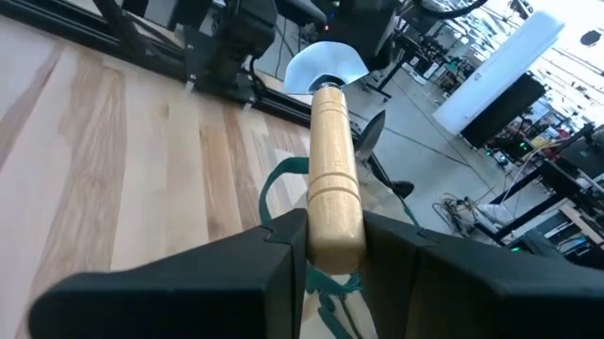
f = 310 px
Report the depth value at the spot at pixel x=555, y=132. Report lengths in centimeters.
Somewhere near 438 centimeters.
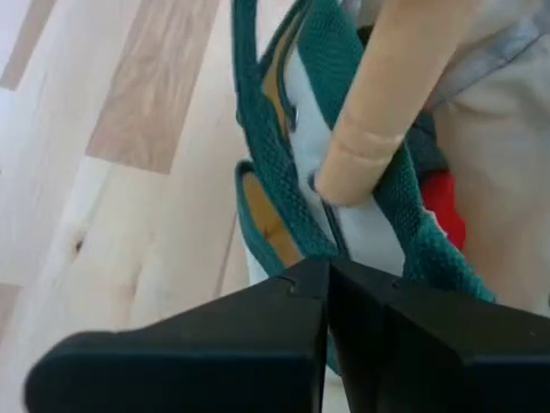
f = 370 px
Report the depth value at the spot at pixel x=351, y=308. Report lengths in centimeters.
Somewhere near 7 centimeters.
